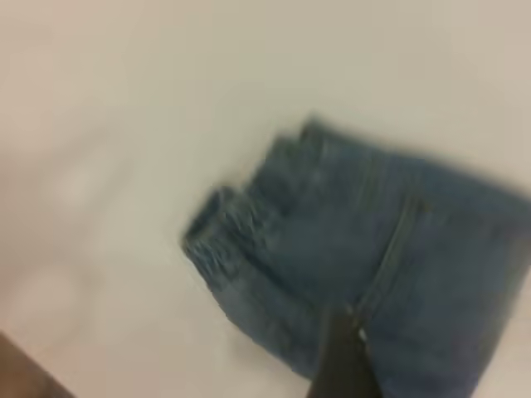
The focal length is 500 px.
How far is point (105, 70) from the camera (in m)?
0.471
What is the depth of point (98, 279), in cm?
45.5
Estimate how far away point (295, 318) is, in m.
0.446
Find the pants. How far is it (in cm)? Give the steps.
Position in the image: (374, 249)
Endpoints: (200, 212), (509, 316)
Apparent span = sqrt((509 - 200)^2 + (316 - 212)^2) = 326 px
Real span: about 28.7 cm
Distance from the camera = focal length * real span / apparent span = 500 * 28.7 / 326 = 44.0 cm
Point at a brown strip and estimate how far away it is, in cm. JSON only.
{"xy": [21, 374], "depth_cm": 44.7}
